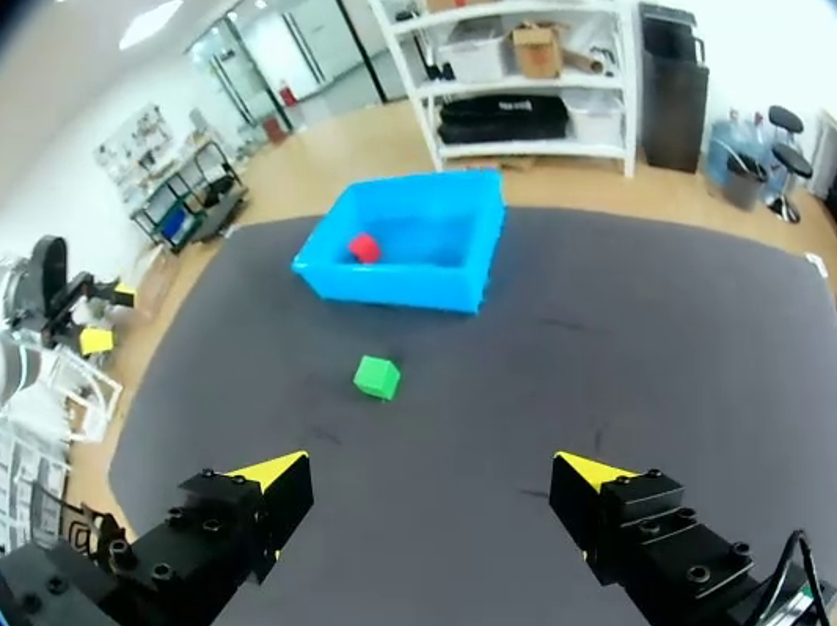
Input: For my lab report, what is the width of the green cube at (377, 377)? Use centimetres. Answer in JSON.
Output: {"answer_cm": 4.3}
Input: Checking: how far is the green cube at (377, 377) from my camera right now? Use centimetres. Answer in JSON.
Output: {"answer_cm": 30.9}
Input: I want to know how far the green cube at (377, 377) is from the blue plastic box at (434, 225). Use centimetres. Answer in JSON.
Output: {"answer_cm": 23.7}
